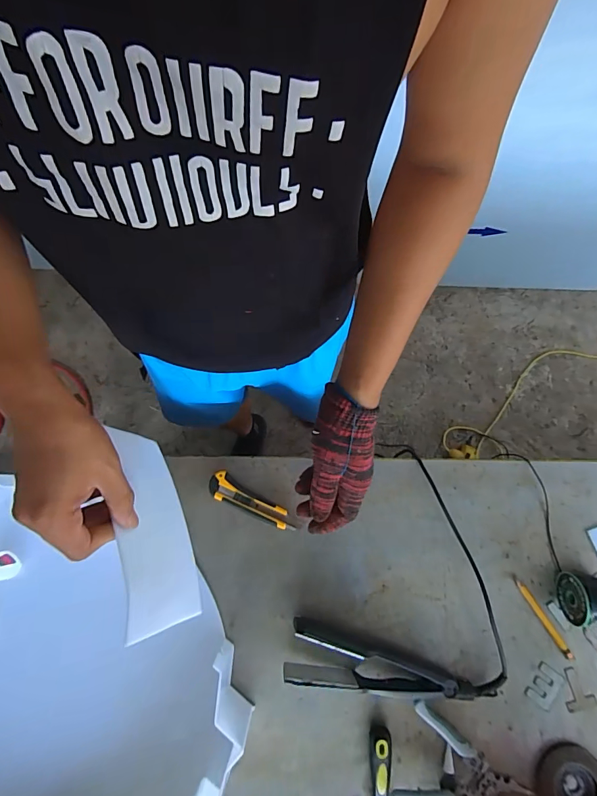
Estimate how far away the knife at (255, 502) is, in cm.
64.3
